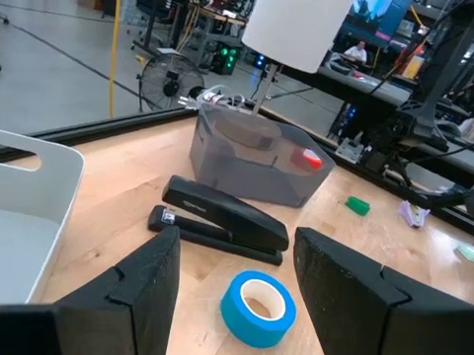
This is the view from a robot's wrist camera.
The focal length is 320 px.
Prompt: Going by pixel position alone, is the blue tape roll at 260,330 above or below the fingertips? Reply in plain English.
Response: In the picture, the blue tape roll at 260,330 is below the fingertips.

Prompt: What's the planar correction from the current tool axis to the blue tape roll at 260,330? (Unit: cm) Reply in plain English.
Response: Aligning the claw with the blue tape roll at 260,330 in the tool frame takes 3.4 cm right and 14.5 cm down.

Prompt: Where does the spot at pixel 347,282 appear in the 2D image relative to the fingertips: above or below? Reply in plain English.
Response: In the 2D image, the spot at pixel 347,282 is below the fingertips.

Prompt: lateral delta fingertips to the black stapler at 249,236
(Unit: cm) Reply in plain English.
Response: The TCP must translate sideways to align with the black stapler at 249,236, by 3.7 cm right.

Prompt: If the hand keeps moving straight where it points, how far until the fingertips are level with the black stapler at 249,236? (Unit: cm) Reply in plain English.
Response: Looking down the gripper's axis, the fingertips are behind the black stapler at 249,236 by 20.9 cm.

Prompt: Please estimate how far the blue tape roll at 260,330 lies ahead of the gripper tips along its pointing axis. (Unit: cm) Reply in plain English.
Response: The approach depth from the fingertips to the blue tape roll at 260,330 is about 10.2 cm.

